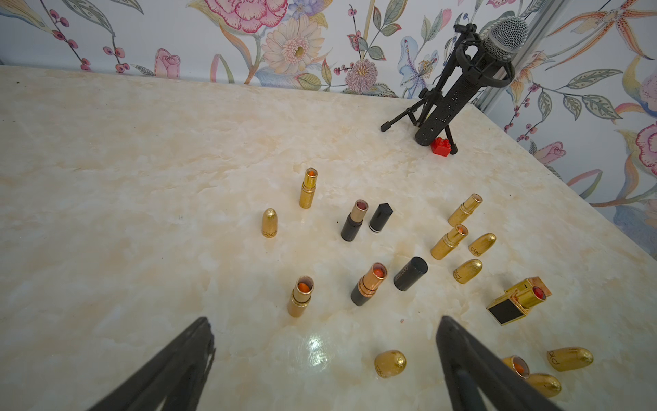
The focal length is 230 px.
> Report the point-to-point distance between the spot at pixel [318, 285] and the spot at pixel [438, 214]. Report lengths in cm. Return JSON.
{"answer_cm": 24.2}
> Depth reading at the spot at pixel [171, 138] (cm)? Return JSON.
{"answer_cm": 36.0}
> What's the spatial distance between the spot at pixel [202, 216] and the spot at pixel [397, 101] (cm)? Return JSON.
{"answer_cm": 56.0}
